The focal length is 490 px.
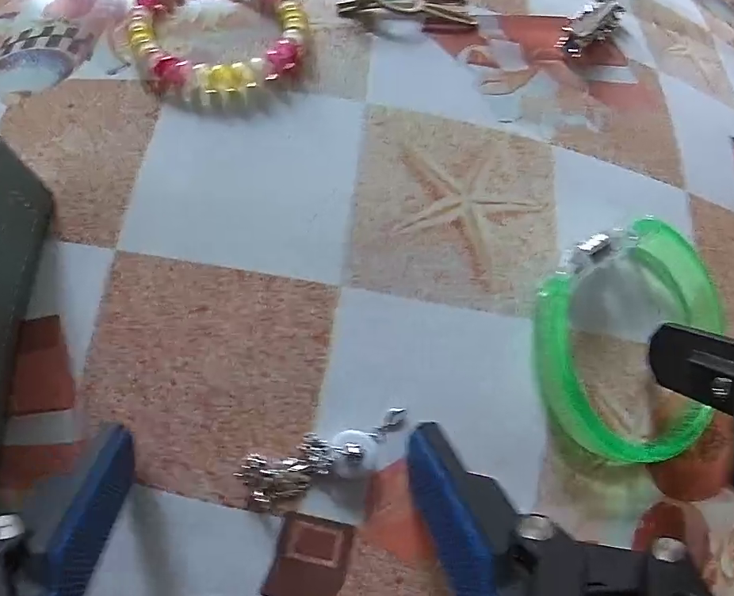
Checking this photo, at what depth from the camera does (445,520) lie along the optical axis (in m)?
0.094

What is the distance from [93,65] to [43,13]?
5.1cm

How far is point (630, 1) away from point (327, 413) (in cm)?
25.1

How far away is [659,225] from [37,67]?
0.237 metres

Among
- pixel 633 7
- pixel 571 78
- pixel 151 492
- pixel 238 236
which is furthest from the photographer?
pixel 633 7

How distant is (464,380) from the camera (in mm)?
134

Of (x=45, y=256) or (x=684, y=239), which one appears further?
(x=684, y=239)

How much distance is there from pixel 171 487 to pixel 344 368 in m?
0.057

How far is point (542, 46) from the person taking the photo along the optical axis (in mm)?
174

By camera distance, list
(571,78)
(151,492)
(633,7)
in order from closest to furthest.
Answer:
(151,492) < (571,78) < (633,7)

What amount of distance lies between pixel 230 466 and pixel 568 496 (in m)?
0.099

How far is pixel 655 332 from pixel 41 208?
0.193m

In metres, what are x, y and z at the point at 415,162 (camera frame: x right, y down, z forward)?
(0.016, -0.042, 0.149)

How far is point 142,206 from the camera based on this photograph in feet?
0.440

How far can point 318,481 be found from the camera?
0.399 ft

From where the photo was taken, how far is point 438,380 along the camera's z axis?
0.133 m

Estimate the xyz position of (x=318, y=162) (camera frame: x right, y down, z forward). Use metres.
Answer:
(-0.014, -0.041, 0.145)

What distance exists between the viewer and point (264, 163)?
143 mm

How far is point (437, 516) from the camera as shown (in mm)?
99

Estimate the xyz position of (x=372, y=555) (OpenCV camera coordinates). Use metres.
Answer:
(0.004, 0.068, 0.118)

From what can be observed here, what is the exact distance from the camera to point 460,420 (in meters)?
0.131

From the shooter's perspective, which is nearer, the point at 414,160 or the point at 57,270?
the point at 57,270

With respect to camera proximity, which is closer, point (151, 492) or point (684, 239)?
point (151, 492)
